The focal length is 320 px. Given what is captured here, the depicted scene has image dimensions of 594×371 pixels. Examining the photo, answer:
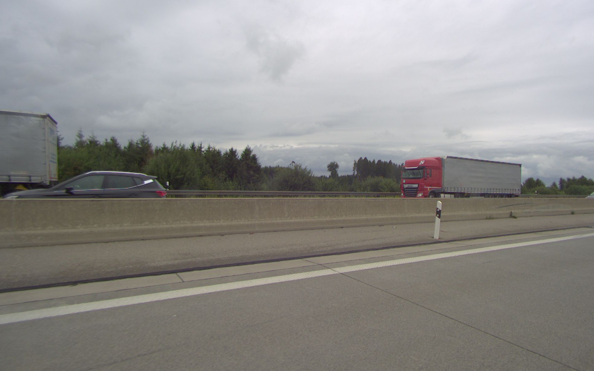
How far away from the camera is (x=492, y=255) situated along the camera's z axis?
7105mm

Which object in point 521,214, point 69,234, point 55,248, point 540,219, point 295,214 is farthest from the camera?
point 521,214

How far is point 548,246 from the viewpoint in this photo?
8283 millimetres

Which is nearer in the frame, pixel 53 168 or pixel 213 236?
pixel 213 236

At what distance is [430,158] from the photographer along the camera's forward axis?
2774 centimetres

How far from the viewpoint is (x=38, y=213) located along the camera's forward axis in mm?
6395

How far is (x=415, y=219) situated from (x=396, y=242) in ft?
12.3

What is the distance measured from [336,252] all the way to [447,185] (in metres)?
25.0

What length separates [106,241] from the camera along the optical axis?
6762 millimetres

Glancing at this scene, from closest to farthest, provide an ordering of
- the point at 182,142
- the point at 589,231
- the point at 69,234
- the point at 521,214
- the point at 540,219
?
the point at 69,234 → the point at 589,231 → the point at 540,219 → the point at 521,214 → the point at 182,142

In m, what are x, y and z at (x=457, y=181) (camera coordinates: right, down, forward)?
(14.98, -0.32, 29.26)

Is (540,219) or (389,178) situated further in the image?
(389,178)

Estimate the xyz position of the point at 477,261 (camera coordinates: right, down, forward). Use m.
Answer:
(3.63, 1.47, 6.31)

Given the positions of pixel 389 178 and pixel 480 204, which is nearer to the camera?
pixel 480 204

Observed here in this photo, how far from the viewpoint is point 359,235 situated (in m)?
8.75

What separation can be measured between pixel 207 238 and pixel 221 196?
1195 mm

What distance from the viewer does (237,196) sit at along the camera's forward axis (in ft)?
27.8

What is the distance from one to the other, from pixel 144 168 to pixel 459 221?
4136 centimetres

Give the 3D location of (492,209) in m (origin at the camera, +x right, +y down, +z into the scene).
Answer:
(9.07, 1.07, 14.54)

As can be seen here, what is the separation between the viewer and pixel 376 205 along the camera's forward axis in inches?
432

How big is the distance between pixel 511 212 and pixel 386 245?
35.8ft

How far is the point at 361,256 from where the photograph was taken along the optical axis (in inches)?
262

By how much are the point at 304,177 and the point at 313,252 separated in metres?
45.4
